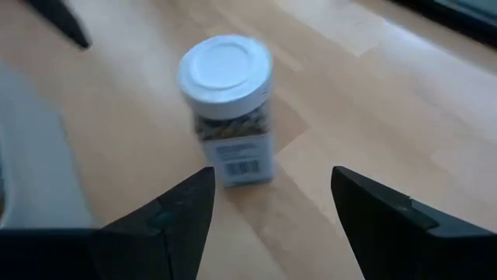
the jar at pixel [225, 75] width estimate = 1.6 in
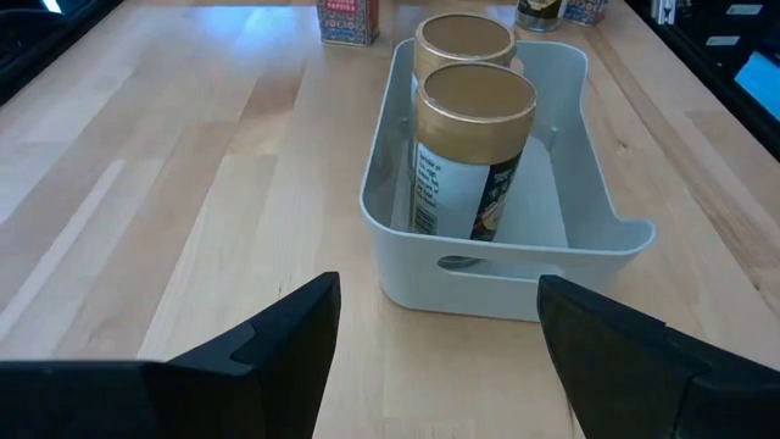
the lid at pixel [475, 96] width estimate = 2.1 in
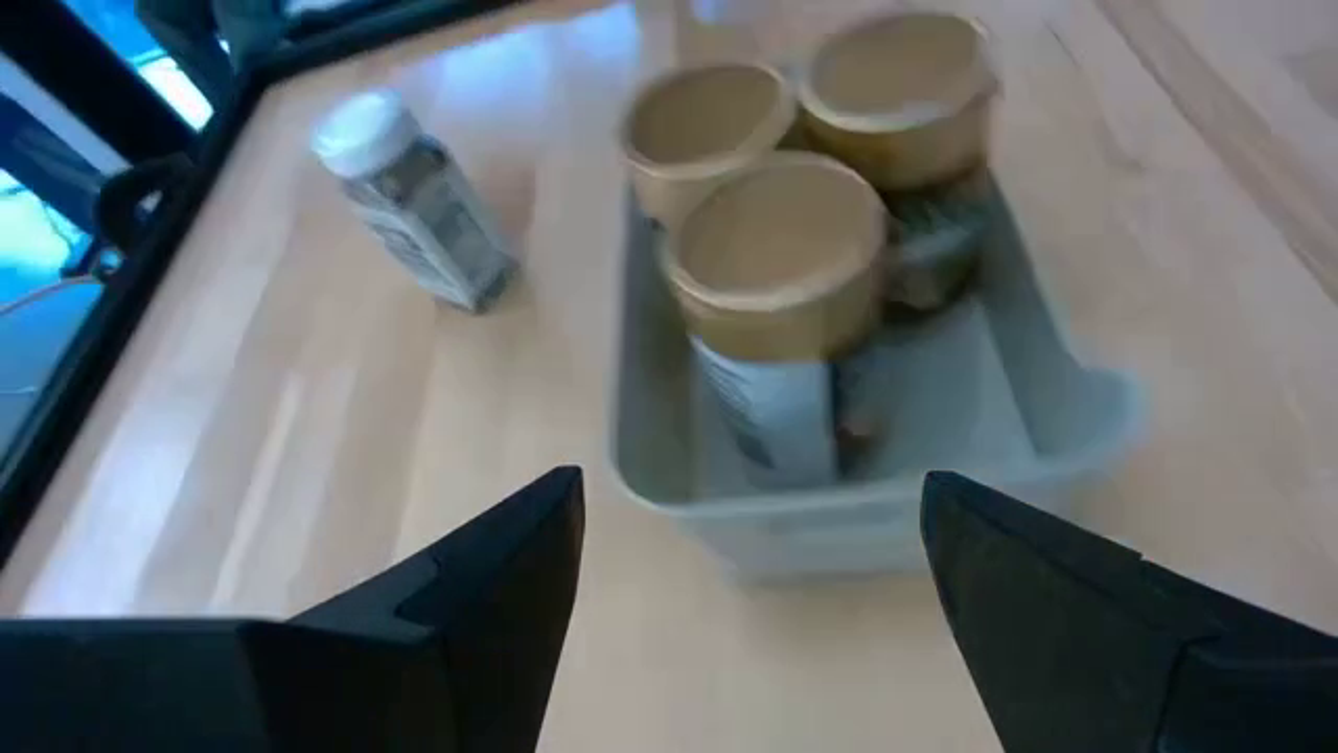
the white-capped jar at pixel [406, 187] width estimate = 2.0 in
